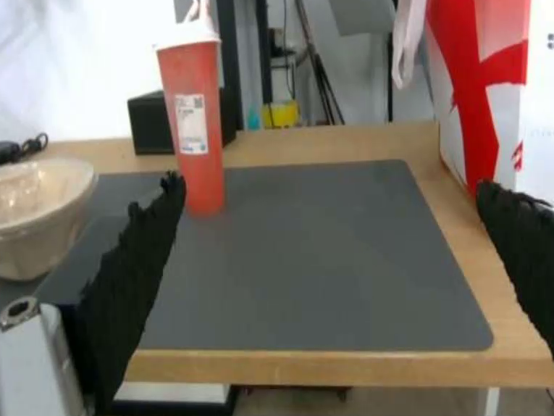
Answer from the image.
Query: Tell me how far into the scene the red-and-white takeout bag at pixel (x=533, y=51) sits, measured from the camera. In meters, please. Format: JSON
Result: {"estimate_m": 0.31}
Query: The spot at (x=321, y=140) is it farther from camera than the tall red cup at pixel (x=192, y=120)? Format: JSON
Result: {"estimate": true}
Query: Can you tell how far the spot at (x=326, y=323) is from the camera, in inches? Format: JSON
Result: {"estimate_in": 12}
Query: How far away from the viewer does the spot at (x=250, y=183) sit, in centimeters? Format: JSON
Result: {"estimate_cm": 60}
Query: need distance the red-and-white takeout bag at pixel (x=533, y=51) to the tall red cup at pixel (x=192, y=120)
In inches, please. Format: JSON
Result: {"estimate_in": 15}
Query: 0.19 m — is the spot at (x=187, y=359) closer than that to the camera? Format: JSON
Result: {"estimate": false}
